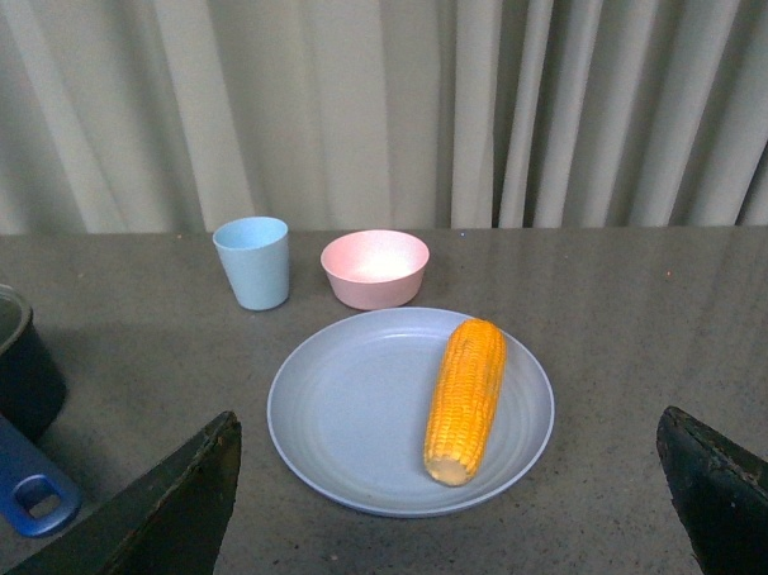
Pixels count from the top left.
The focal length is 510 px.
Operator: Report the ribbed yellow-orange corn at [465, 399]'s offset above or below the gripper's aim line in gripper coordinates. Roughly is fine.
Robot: The gripper's vertical error to the ribbed yellow-orange corn at [465, 399], expressed in its own frame, is 17 centimeters down.
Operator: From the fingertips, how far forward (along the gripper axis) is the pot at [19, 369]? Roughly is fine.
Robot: The pot at [19, 369]: 23 centimeters.
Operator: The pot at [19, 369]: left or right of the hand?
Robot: Left.
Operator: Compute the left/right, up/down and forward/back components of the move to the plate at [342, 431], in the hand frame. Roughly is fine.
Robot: 6 centimeters to the left, 21 centimeters down and 22 centimeters forward to get there.
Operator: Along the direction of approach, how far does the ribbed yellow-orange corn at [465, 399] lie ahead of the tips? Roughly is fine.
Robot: 21 centimeters more.
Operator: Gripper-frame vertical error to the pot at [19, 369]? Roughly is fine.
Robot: For the arm to point straight at the pot at [19, 369], its up/down shift in the gripper's own frame is 16 centimeters down.
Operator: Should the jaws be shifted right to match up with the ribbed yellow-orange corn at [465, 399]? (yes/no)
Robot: Yes
